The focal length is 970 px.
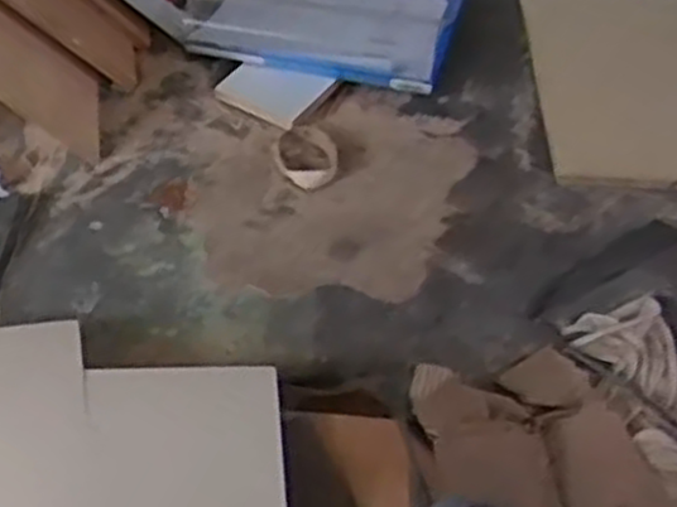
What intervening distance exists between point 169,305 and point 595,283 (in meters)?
0.48

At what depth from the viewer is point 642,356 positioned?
107.0 centimetres

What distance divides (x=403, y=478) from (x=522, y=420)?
152 mm

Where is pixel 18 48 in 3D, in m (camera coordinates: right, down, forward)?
(-0.400, -0.258, 1.176)

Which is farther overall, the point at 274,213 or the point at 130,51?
the point at 130,51

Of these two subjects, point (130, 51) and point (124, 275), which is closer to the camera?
point (124, 275)

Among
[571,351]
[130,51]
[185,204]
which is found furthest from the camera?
[130,51]

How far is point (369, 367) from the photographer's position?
1.03 meters

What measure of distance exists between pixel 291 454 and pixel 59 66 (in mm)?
633

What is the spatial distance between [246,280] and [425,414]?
295 millimetres

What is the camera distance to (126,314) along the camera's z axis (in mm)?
1084

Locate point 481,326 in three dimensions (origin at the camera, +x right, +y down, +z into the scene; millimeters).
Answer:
(156, 80, 1093)

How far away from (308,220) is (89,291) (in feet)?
0.92

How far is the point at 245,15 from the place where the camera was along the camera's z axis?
134.7cm

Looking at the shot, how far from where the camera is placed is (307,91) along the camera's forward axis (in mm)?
1322

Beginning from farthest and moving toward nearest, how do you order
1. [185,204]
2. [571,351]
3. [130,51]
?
[130,51]
[185,204]
[571,351]

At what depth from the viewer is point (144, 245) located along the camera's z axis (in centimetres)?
114.1

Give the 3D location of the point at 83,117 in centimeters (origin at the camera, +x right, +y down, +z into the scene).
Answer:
(-33.4, -17.9, 124.6)

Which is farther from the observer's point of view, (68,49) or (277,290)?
(68,49)

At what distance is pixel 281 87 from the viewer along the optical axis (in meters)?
1.32

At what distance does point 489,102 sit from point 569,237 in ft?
0.79

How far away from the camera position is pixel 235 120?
128.9 centimetres

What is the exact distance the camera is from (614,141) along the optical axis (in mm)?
1280
